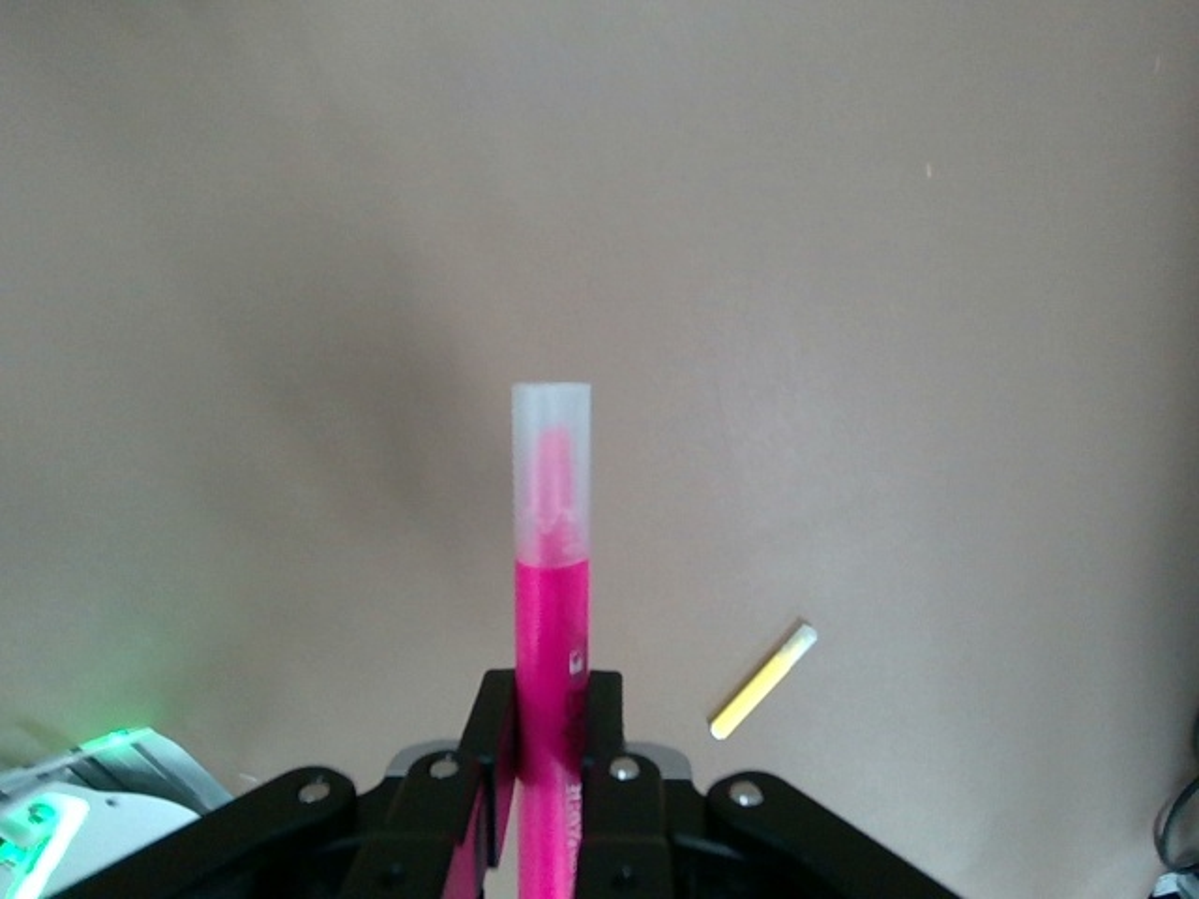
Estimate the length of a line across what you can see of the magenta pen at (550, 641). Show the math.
Real span ≈ 1.5 cm
Endpoints: (516, 641), (589, 641)
Apparent span = 589 - 516 = 73 px
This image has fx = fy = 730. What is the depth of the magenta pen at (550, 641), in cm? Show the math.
Depth = focal length · real span / apparent span = 730 · 1.5 / 73 = 15.0 cm
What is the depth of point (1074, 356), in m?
0.489
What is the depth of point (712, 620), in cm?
56.7
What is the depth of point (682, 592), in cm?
54.8
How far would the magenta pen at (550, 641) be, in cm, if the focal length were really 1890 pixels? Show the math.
Depth = focal length · real span / apparent span = 1890 · 1.5 / 73 = 38.8 cm
